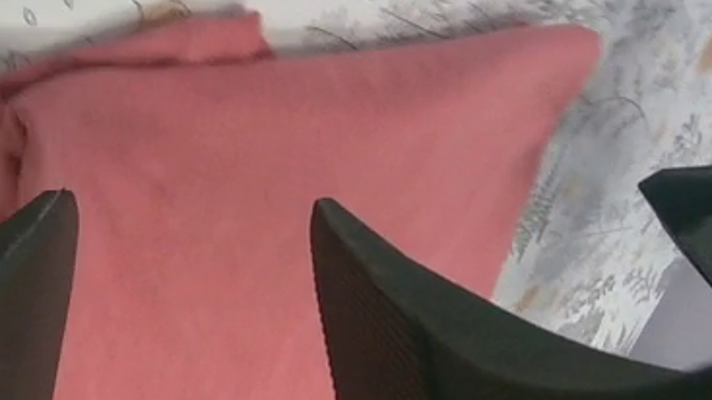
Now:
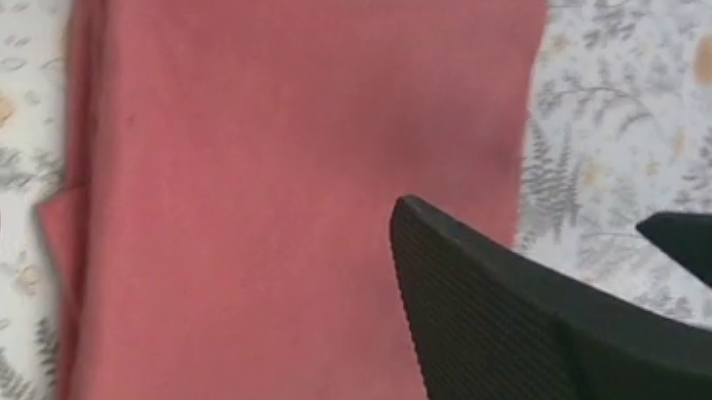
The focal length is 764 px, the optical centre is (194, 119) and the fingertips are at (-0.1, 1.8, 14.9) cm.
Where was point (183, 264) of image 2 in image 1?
out of view
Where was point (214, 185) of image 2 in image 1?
[160, 362]
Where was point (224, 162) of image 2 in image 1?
[176, 332]
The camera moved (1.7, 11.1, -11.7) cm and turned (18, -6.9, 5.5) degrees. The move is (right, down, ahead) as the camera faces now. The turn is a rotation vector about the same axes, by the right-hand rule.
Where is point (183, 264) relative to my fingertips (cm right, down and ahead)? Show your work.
In image 1: out of view, so can't triangulate
Depth by eye ≈ 30.2 cm
Right of the camera = (x − centre x) × depth ÷ focal length = (183 − 194) × 30.2 ÷ 764 = -0.4 cm
Down from the camera = (y − centre y) × depth ÷ focal length = (264 − 119) × 30.2 ÷ 764 = 5.7 cm
Offset = (right, down, depth) − fingertips = (-0.4, 5.7, 30.2) − (-0.1, 1.8, 14.9) = (-0.3, 3.9, 15.3) cm
Between the fingers? no
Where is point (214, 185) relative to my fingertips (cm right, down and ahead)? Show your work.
In image 1: (160, 362)
Lens distortion: small
Without the rotation = (160, 362) rotated by (-18, 6.9, -5.5) degrees = (296, 666)
Disparity in y = 666 − 185 = 481 px
Pixels from centre = 666 − 119 = 547 px
Depth = (focal length × move down − pixels from centre × move ahead) ÷ disparity = (764 × 11.1 − 547 × (-11.7)) ÷ 481 = (8480.4 − (-6399.9)) ÷ 481 = 14880.3 ÷ 481 = 30.9 cm
Right of the camera = (x − centre x) × depth ÷ focal length = (214 − 194) × 30.9 ÷ 764 = 0.8 cm
Down from the camera = (y − centre y) × depth ÷ focal length = (185 − 119) × 30.9 ÷ 764 = 2.7 cm
Offset = (right, down, depth) − fingertips = (0.8, 2.7, 30.9) − (-0.1, 1.8, 14.9) = (0.9, 0.9, 16.0) cm
Between the fingers? no
